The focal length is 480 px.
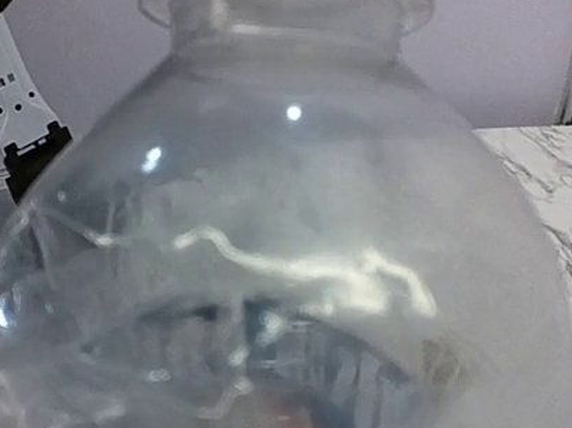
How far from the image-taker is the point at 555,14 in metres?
0.638

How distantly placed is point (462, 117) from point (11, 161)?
0.644m

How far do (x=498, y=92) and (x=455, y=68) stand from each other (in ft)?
0.314

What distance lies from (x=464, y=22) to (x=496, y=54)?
8.1cm

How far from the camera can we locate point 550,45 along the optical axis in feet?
2.197

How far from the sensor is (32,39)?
0.566 m

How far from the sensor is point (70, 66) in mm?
603

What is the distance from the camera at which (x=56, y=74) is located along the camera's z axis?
1.989 feet

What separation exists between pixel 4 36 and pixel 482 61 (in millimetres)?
640

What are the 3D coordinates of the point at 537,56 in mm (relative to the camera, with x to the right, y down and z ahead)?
(406, -261, 680)

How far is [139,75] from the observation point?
2.088 ft

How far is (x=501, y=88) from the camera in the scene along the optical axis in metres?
0.711

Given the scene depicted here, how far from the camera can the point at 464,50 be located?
663mm

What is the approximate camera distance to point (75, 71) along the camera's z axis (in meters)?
0.611

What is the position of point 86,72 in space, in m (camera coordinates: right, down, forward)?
(-0.275, -0.203, 0.617)

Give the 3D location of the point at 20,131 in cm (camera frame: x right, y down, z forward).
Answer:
(-24.3, -8.1, 39.3)
